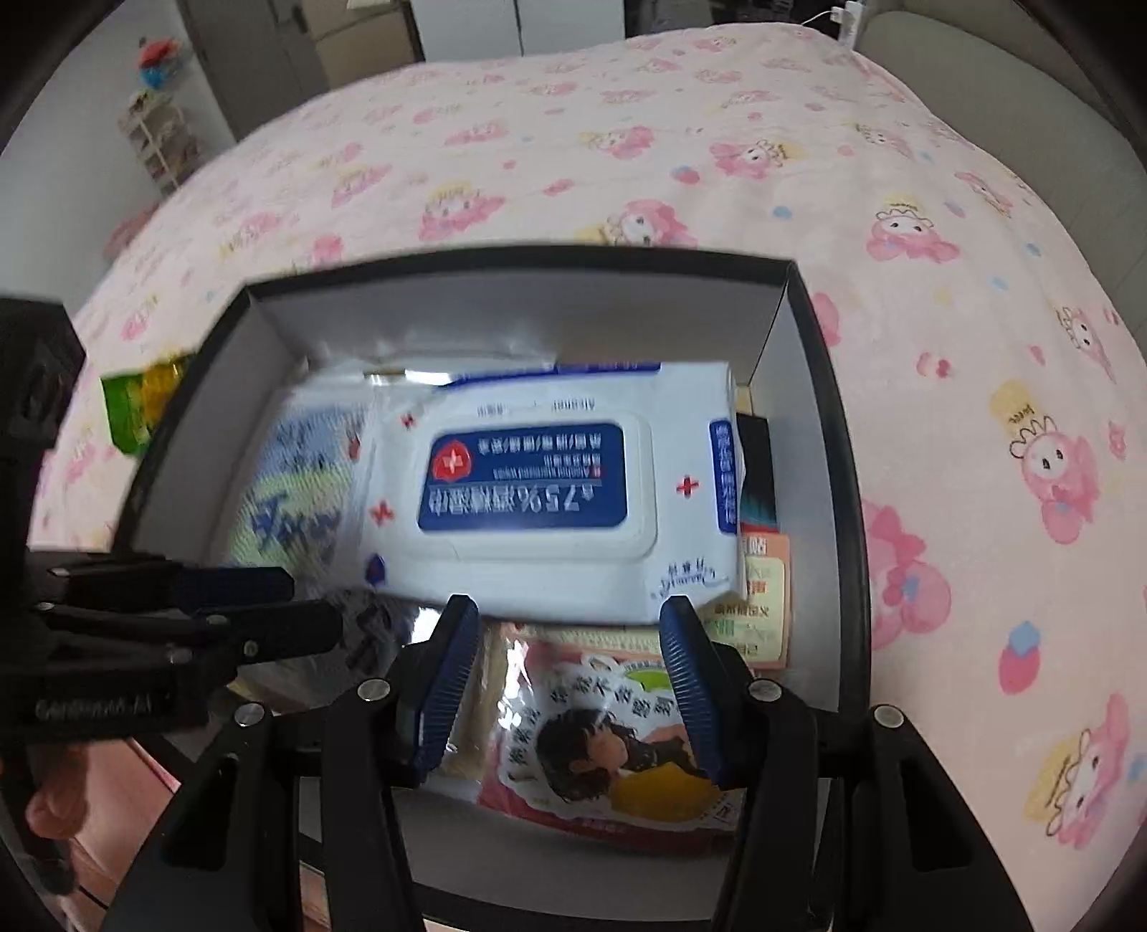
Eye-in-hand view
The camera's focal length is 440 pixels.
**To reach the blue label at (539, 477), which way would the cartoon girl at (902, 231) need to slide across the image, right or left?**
left

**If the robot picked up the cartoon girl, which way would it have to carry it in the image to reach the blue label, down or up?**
down

